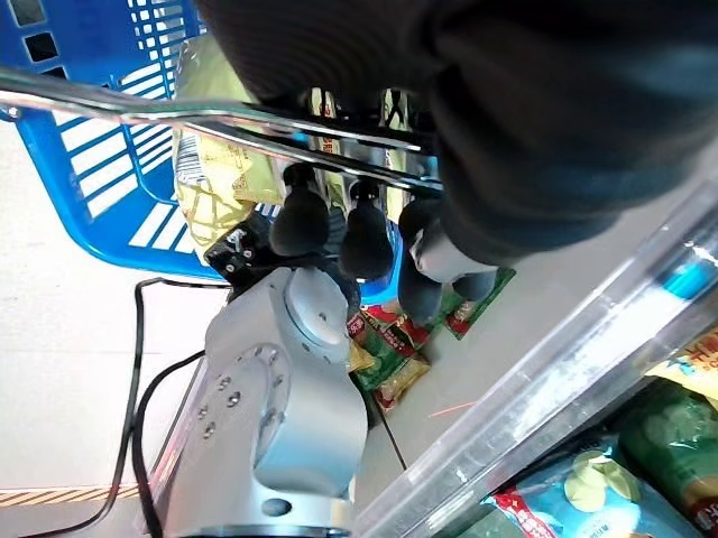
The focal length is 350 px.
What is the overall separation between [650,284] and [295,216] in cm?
30.7

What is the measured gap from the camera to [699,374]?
0.303 m

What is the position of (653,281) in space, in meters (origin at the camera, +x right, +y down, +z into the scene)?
(0.232, -0.006, 0.285)

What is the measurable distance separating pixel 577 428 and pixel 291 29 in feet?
1.250

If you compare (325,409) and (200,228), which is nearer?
(325,409)

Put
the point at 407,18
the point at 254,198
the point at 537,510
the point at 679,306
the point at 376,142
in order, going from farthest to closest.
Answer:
the point at 537,510 > the point at 679,306 > the point at 254,198 > the point at 376,142 > the point at 407,18

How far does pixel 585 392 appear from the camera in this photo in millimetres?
303

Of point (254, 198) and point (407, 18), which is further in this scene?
point (254, 198)

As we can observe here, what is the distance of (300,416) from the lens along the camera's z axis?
10.5 cm

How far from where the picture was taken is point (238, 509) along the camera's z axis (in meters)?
0.094

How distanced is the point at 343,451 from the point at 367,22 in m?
0.110

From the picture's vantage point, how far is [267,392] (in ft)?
0.361

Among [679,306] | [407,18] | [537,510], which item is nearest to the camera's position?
[407,18]

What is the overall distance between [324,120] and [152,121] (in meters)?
0.045

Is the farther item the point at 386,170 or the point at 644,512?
the point at 644,512

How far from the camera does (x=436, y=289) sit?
121 millimetres

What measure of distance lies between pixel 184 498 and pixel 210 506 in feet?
0.044

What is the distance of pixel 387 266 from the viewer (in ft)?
0.374

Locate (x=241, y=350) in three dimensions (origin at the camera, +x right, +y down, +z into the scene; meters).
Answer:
(-0.046, 0.023, 0.130)

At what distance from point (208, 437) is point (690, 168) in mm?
134

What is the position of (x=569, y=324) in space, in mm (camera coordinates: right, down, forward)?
(173, 30, 302)

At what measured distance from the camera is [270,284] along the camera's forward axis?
0.475 feet

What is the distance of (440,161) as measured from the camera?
67 millimetres
